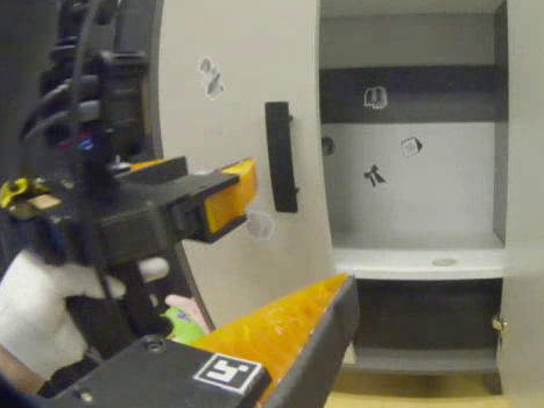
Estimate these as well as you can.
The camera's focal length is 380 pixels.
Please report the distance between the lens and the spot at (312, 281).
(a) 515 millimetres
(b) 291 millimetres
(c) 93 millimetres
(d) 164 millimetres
a

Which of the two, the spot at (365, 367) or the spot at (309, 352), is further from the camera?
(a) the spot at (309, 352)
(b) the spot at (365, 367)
b

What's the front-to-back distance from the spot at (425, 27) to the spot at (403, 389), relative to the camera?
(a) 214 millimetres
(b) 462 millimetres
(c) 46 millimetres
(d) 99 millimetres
d

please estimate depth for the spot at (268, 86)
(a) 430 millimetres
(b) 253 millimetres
a

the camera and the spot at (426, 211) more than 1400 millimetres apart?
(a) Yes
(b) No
b

